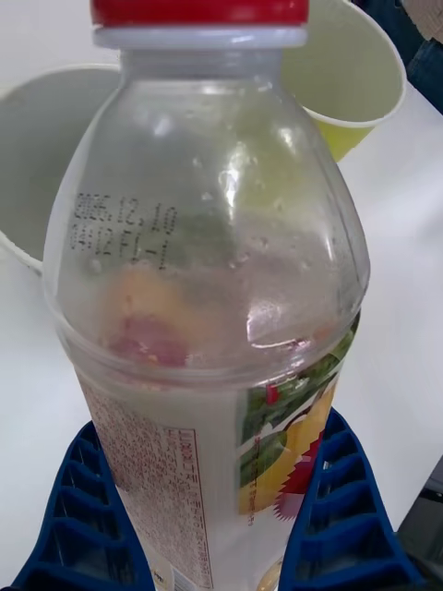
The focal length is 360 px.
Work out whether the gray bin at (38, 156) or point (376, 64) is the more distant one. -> Point (376, 64).
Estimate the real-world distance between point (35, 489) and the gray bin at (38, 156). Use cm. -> 34.7 cm.
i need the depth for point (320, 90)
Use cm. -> 49.6 cm.
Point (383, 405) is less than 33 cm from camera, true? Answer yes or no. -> No.
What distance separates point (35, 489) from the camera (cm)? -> 39.2 cm.
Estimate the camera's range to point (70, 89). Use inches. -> 12.3 in.
